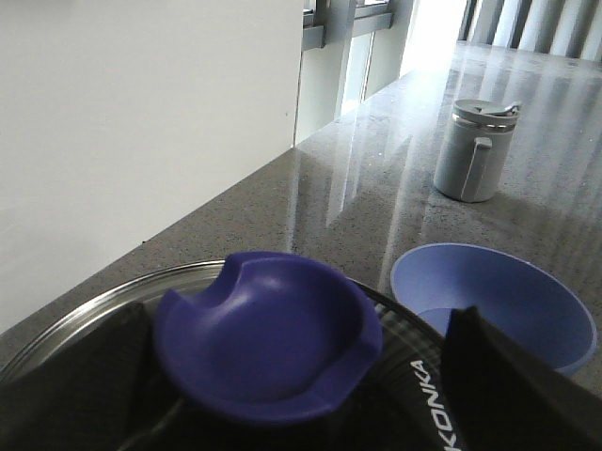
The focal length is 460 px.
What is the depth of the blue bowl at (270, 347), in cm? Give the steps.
True size ≈ 5.6 cm
Edge pixels: (154, 338), (381, 338)
Size in pixels = 381 - 154 = 227 px
Depth = focal length × true size / size in pixels = 460 × 5.6 / 227 = 11.3 cm
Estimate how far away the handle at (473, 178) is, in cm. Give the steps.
True size ≈ 9.2 cm
Edge pixels: (468, 201), (484, 137)
Size in pixels = √((484 - 468)² + (201 - 137)²) = 66 px
Depth = focal length × true size / size in pixels = 460 × 9.2 / 66 = 64.1 cm
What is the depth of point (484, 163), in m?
0.602
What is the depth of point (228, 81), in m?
0.535
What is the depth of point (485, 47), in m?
2.005
